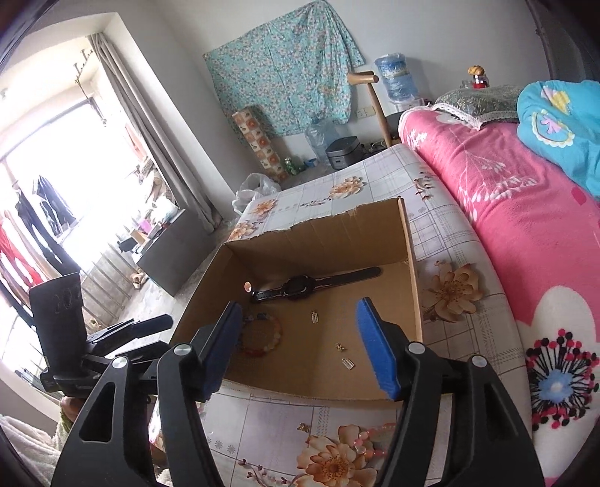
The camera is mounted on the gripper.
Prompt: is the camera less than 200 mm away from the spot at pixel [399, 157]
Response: no

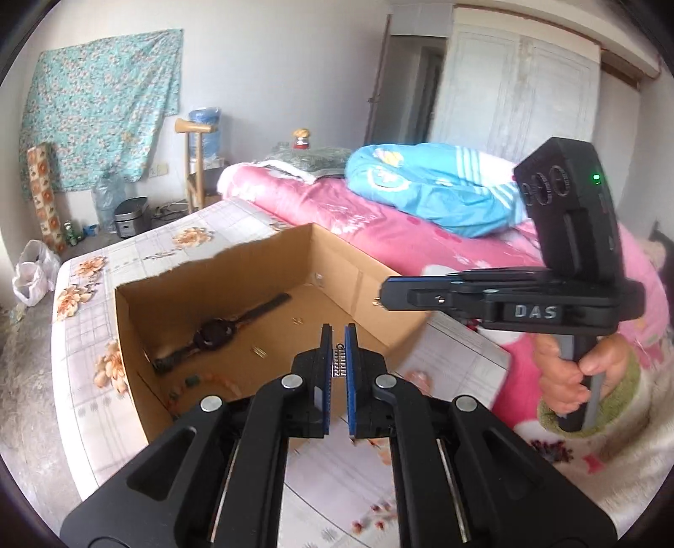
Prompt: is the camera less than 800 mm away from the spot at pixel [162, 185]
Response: no

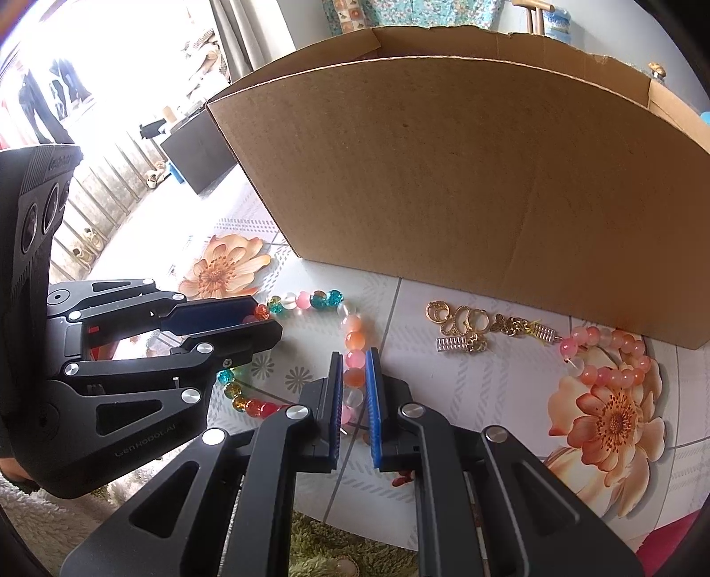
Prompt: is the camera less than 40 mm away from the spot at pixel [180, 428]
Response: no

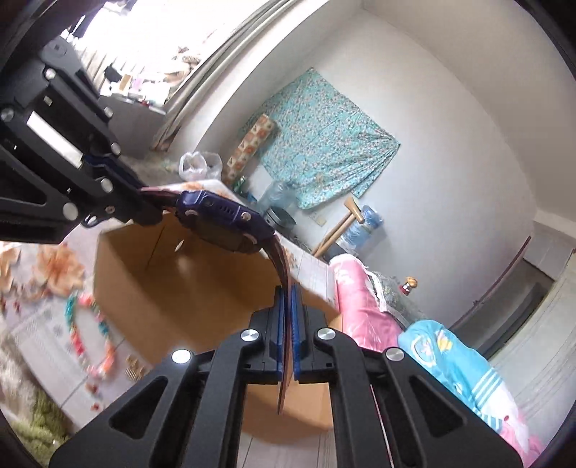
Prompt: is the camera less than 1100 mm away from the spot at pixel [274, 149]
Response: no

